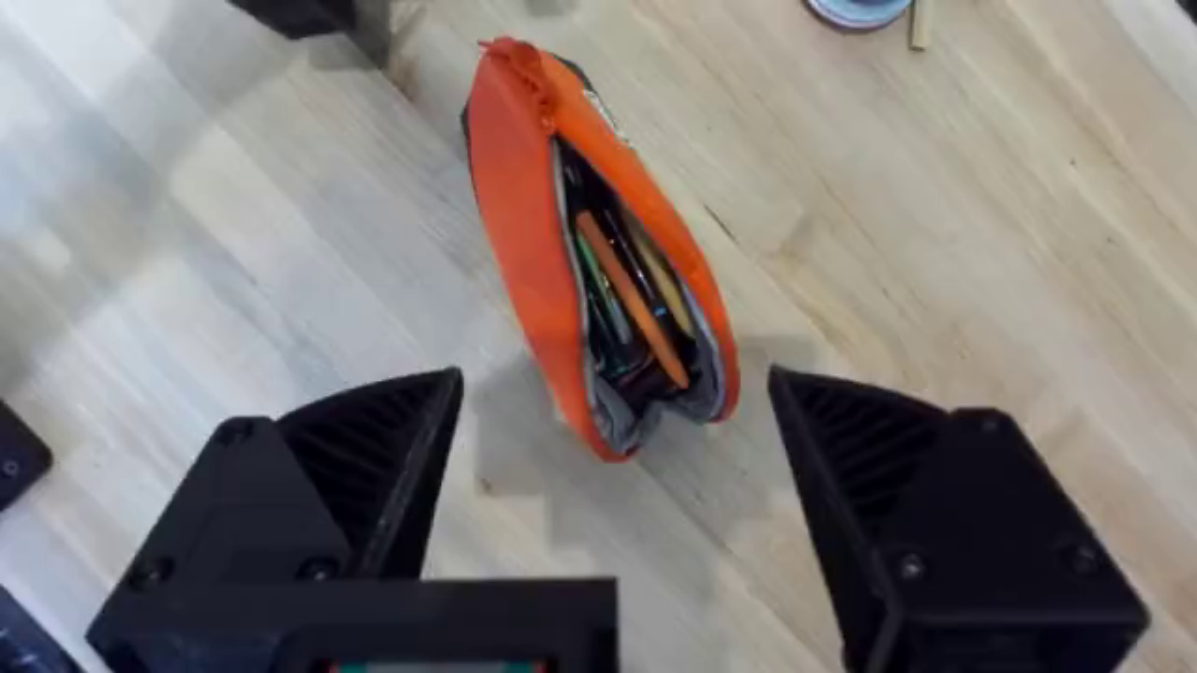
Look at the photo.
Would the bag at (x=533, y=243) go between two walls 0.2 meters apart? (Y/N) Y
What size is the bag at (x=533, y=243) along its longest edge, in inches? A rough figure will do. 8 inches
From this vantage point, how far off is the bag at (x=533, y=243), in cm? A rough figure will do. 33 centimeters
